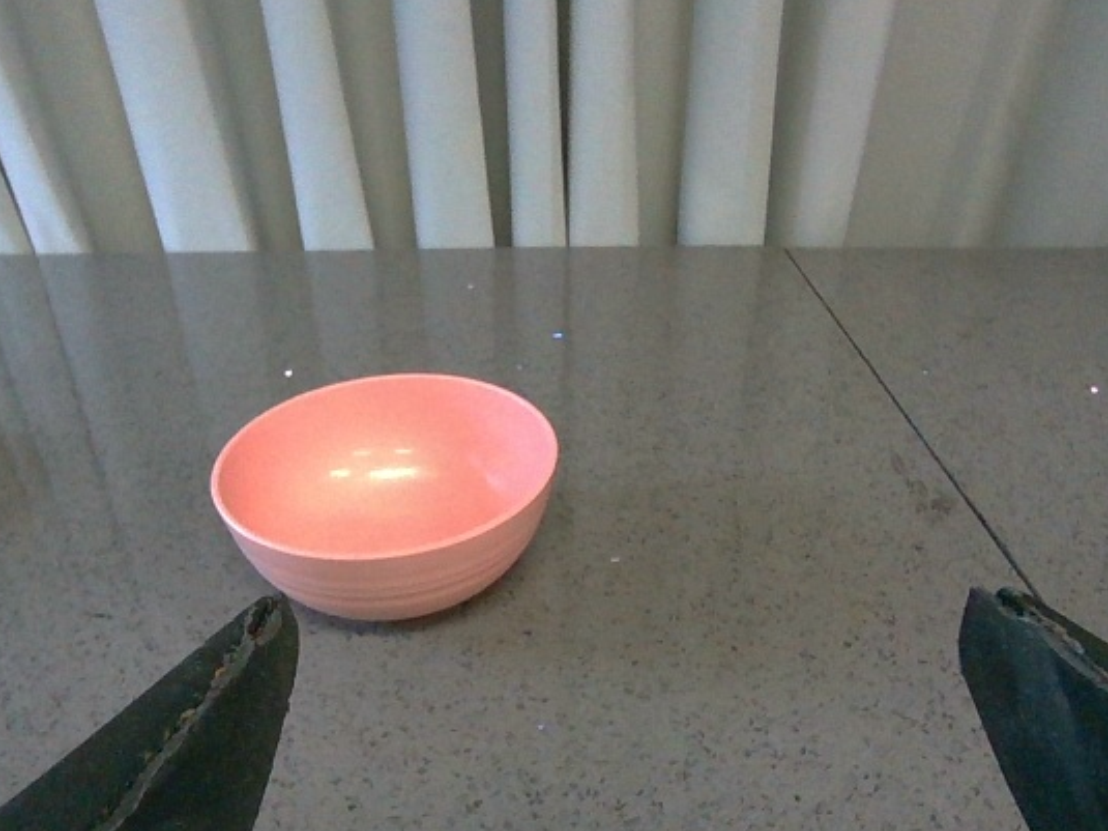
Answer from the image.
[request] How broad is the bowl? Answer in millimeters. A rough figure will do.
[reply] That'd be about 128 millimetres.
